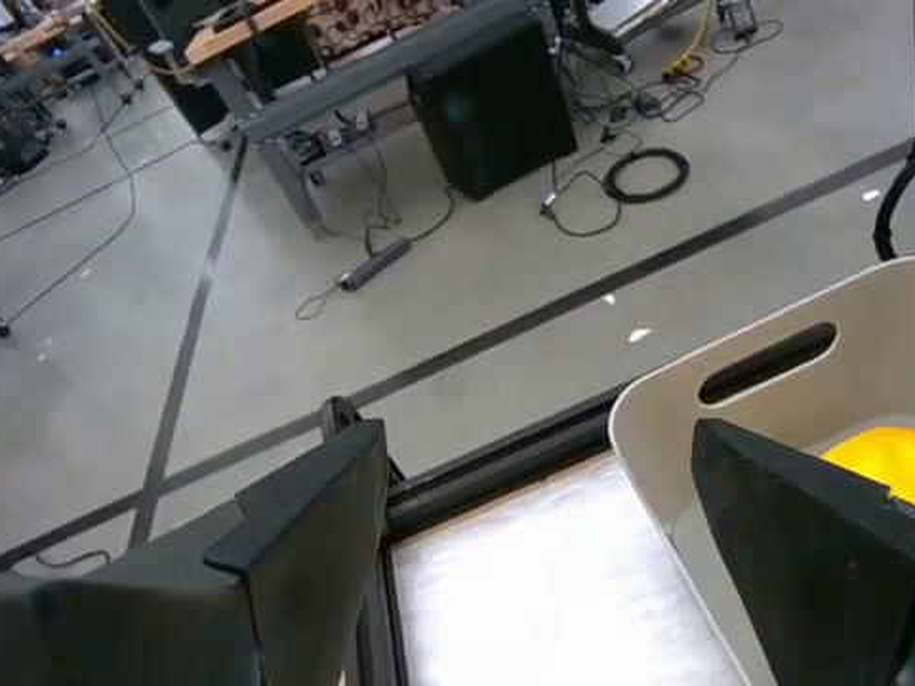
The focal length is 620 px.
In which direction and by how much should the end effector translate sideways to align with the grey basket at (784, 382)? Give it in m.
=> 0.109 metres right to line up with the grey basket at (784, 382).
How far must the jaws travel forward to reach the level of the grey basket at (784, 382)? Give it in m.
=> Estimated 0.129 metres.
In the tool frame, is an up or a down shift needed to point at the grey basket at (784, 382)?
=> To aim directly at the grey basket at (784, 382), the end effector must shift, in its own frame, down.
